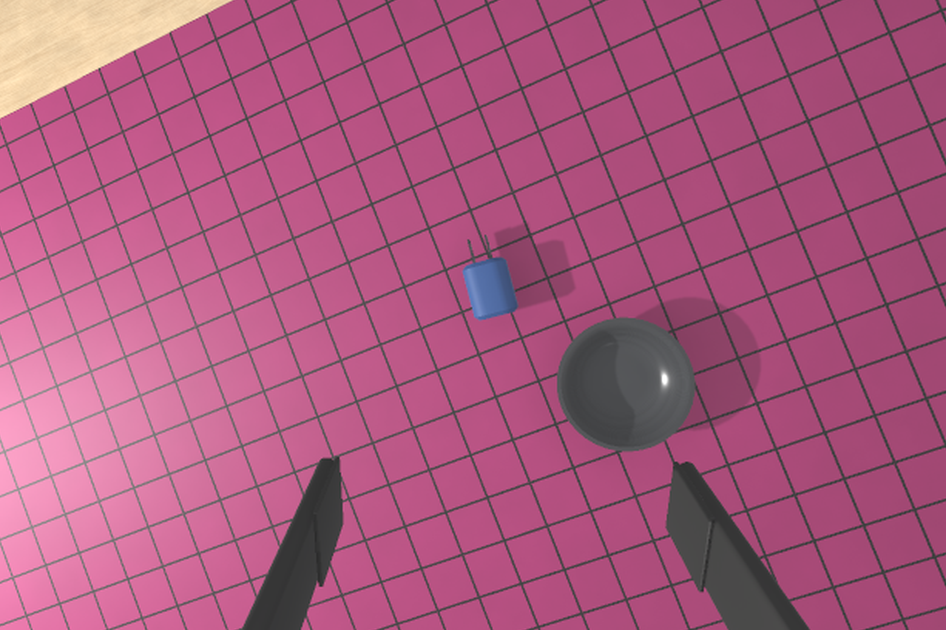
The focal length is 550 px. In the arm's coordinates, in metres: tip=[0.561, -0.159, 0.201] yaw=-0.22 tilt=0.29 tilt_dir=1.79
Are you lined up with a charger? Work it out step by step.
Charger: pixel (489, 286)
Where the gripper would land: (525, 354)
Offset right in the picture ≈ -0.024 m
Offset up in the picture ≈ 0.049 m
Picture right, in the arm's axes = (cos(yaw), sin(yaw)) = (cos(-0.22), sin(-0.22)) = (0.976, -0.218)
Picture up, in the arm's axes = (-sin(yaw), cos(yaw)) = (0.218, 0.976)
Move = offset right × picture right + offset up × picture up = -0.024 × (0.976, -0.218) + 0.049 × (0.218, 0.976) = (-0.013, 0.053) m
Goal = tip + move = (0.561, -0.159) + (-0.013, 0.053) = (0.548, -0.106) m
Length of the move = √((-0.013)² + 0.053²) = 0.055 m
Lined up (within 0.02 m)? 0.055 ≥ 0.02, so no
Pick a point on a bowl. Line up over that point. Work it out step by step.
Bowl: pixel (625, 385)
Where the gripper would land: (525, 354)
Offset right in the picture ≈ 0.071 m
Offset up in the picture ≈ -0.021 m
Picture right, in the arm's axes = (cos(yaw), sin(yaw)) = (cos(-0.22), sin(-0.22)) = (0.976, -0.218)
Picture up, in the arm's axes = (-sin(yaw), cos(yaw)) = (0.218, 0.976)
Move = offset right × picture right + offset up × picture up = 0.071 × (0.976, -0.218) + (-0.021) × (0.218, 0.976) = (0.065, -0.036) m
Goal = tip + move = (0.561, -0.159) + (0.065, -0.036) = (0.626, -0.195) m
Length of the move = √(0.065² + (-0.036)²) = 0.074 m
Lined up before moving (within 0.02 m)? 0.074 ≥ 0.02, so no
